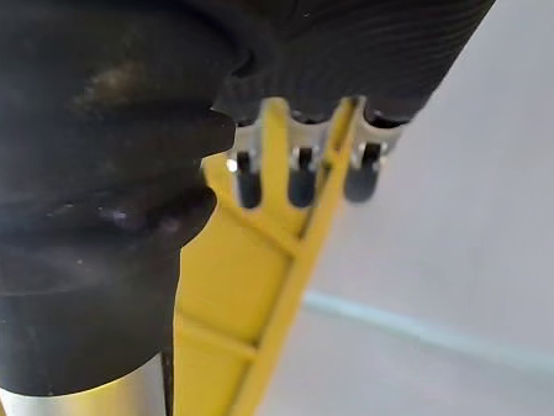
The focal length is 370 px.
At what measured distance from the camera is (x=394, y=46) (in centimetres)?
7.2

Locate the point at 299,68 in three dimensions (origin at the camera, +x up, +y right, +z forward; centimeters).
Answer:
(2.8, 0.4, 7.9)

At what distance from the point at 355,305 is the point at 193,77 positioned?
76.5 cm

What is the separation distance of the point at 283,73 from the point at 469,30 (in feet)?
0.116

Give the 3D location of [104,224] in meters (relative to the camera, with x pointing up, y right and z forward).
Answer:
(-0.003, -0.028, 0.059)

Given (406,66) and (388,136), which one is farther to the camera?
(388,136)

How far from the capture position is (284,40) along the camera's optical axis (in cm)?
7.0

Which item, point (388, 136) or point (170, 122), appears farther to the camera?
point (388, 136)

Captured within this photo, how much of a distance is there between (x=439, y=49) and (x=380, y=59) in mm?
11

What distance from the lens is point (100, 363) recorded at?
0.216 ft

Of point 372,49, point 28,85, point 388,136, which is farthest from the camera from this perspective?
point 388,136

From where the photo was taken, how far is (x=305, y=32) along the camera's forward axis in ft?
0.226

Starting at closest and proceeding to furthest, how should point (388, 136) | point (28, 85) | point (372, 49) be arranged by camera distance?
1. point (28, 85)
2. point (372, 49)
3. point (388, 136)

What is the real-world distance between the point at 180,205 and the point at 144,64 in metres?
0.023

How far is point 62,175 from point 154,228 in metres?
0.016

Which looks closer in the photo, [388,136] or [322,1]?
[322,1]

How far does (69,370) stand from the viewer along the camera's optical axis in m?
0.064

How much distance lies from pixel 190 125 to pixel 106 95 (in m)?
0.014

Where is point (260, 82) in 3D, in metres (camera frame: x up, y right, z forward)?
(0.027, -0.003, 0.083)

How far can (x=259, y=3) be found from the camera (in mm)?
58

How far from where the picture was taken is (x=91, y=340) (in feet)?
0.208

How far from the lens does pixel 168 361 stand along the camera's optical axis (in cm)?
7.8

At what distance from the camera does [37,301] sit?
0.188 feet
